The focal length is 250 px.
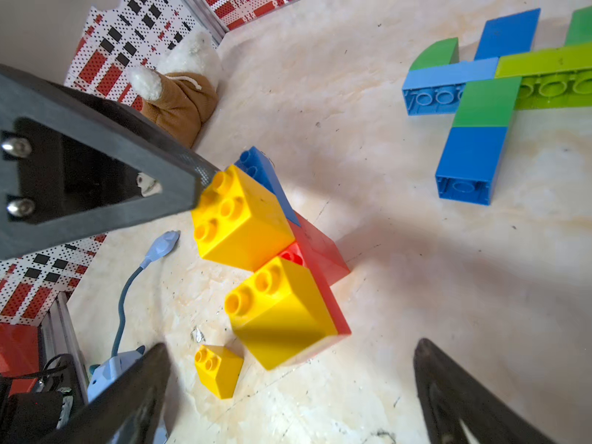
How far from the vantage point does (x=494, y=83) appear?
177 mm

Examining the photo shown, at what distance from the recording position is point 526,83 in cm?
17.4

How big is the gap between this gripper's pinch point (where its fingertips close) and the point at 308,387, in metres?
0.12

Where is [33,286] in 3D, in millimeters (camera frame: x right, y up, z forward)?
(-602, -137, 545)

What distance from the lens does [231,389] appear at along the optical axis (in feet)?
0.73

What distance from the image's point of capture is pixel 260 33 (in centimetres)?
51.8

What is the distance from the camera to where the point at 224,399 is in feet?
0.75

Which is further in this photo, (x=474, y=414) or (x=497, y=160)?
(x=497, y=160)

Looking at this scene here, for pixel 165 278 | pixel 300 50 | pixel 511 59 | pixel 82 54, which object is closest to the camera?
pixel 511 59

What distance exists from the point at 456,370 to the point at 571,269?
0.12 metres

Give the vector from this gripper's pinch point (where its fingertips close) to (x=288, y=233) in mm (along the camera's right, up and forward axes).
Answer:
(-1, 44, 26)

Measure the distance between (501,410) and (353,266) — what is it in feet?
0.48

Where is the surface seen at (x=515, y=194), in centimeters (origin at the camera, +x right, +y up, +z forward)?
(14.7, 1.7, 17.3)

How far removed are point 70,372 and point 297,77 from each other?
1.797 ft

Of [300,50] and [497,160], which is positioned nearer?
[497,160]

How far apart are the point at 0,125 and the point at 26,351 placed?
65.3 centimetres

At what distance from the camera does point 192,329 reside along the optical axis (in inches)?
11.12

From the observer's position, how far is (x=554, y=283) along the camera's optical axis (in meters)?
0.15

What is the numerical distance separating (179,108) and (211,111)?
73mm

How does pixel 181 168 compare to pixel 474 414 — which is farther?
pixel 181 168

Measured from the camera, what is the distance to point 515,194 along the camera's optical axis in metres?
0.17

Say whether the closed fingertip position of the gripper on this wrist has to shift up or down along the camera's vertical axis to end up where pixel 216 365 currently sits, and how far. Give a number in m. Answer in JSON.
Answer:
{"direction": "down", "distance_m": 0.065}

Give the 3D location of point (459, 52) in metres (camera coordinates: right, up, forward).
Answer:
(0.140, 0.136, 0.218)

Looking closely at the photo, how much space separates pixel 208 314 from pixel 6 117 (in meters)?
0.24

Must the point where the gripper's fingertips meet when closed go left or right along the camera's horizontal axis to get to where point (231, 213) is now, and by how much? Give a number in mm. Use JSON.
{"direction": "left", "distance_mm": 23}

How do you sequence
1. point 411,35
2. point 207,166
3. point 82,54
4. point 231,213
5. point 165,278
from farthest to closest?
point 82,54
point 165,278
point 411,35
point 207,166
point 231,213

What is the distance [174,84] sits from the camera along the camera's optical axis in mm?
402
